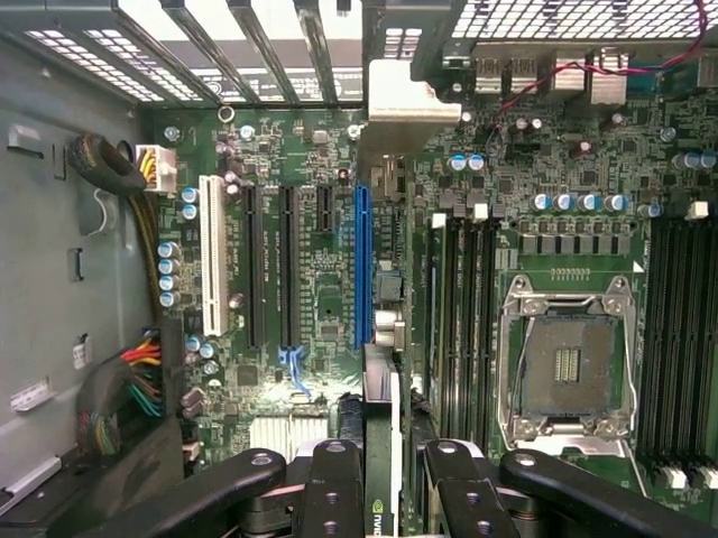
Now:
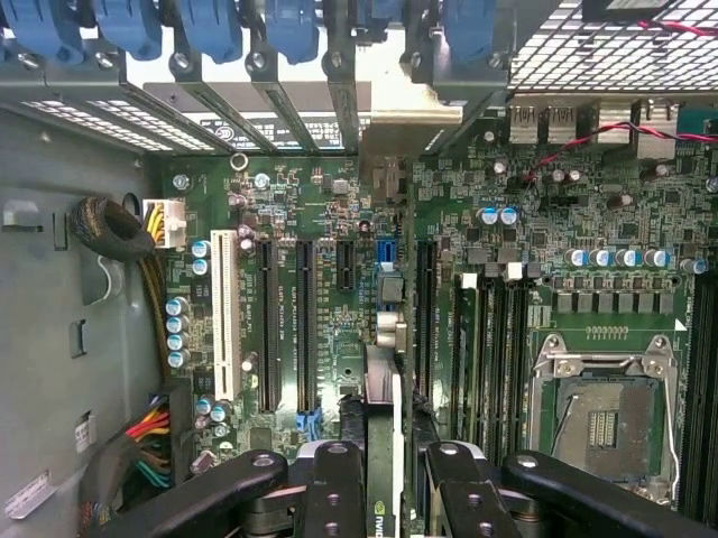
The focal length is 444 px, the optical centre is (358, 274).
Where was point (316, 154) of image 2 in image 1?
[298, 106]
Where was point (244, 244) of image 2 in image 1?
[230, 189]
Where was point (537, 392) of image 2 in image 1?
[506, 331]
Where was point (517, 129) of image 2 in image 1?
[482, 80]
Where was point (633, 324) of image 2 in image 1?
[594, 266]
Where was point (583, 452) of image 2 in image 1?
[549, 387]
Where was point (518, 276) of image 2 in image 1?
[484, 216]
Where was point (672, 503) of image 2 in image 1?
[632, 434]
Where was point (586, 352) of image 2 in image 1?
[550, 292]
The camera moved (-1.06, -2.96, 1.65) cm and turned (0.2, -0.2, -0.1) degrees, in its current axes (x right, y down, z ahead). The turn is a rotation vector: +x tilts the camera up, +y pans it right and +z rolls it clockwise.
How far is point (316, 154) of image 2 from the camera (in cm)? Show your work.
In image 1: (298, 106)
Lens distortion: small
Corrected for the turn = (298, 106) rotated by (-0.2, 0.2, 0.1) degrees = (300, 108)
Shift in y = 108 - 154 = -46 px
Pixels from centre = 108 - 274 = -166 px
Depth = (focal length * move down - pixels from centre * move ahead) / shift = (444 * (-2.96) - (-166) * 1.65) / (-46) = (-1314.24 - (-273.9)) / (-46) = -1040.34 / (-46) = 22.6 cm
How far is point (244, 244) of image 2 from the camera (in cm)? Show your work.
In image 1: (230, 189)
Lens distortion: small
Corrected for the turn = (230, 189) rotated by (-0.2, 0.2, 0.1) degrees = (232, 190)
Shift in y = 190 - 244 = -54 px
Pixels from centre = 190 - 274 = -84 px
Depth = (focal length * move down - pixels from centre * move ahead) / shift = (444 * (-2.96) - (-84) * 1.65) / (-54) = (-1314.24 - (-138.6)) / (-54) = -1175.64 / (-54) = 21.8 cm
